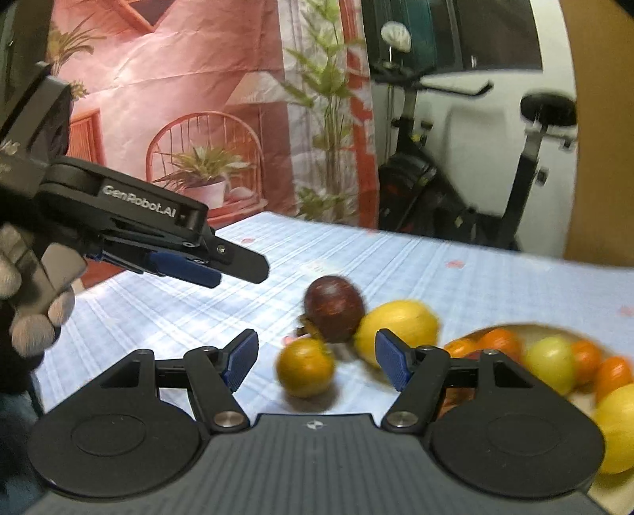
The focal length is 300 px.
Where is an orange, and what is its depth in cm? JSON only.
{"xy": [304, 367], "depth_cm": 19.3}
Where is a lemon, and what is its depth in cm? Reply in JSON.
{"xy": [408, 319], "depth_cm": 19.8}
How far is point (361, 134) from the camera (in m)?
1.151
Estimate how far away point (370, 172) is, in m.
1.230
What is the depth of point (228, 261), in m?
0.167
